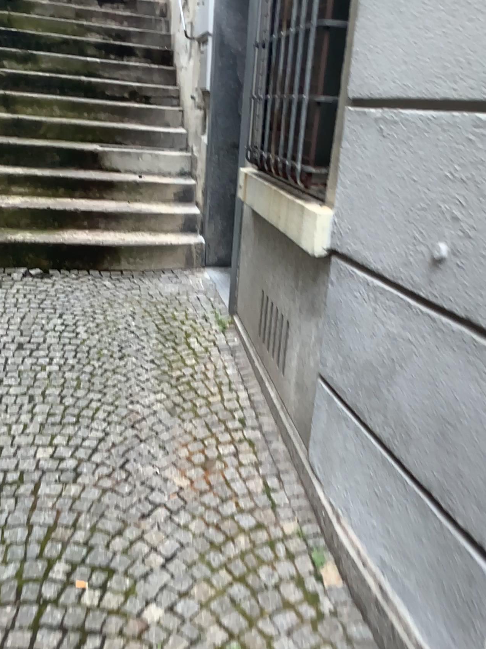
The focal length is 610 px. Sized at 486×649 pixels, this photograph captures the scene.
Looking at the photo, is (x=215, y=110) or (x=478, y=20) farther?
(x=215, y=110)

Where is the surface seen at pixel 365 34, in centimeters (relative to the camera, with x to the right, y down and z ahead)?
(31, -73, 153)

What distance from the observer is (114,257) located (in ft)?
13.7

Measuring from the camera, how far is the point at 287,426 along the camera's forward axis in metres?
2.24

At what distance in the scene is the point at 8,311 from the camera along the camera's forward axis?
3.20 metres

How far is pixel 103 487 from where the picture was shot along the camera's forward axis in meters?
1.97

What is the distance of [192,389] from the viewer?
2608 millimetres

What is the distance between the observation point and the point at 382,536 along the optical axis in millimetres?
1516

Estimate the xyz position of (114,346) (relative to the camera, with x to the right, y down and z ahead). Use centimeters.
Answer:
(-61, 10, 293)

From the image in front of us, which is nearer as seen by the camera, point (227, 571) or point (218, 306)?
point (227, 571)

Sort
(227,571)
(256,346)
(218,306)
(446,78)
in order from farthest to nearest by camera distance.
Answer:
(218,306)
(256,346)
(227,571)
(446,78)

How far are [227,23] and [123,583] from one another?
3.48 m

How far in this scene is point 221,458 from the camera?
2.16 metres

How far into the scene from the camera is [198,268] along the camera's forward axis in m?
4.20

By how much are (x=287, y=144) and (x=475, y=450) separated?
1315 millimetres

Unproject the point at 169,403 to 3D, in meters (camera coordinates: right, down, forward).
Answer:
(-0.30, 0.32, 2.49)

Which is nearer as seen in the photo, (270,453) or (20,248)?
(270,453)

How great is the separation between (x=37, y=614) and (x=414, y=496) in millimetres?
961

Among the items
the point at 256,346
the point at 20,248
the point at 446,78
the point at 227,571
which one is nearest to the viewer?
the point at 446,78

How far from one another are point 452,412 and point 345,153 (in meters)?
0.79

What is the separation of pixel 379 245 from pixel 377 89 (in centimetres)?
38

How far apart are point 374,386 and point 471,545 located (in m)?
0.47

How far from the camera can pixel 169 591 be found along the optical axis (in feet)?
5.31
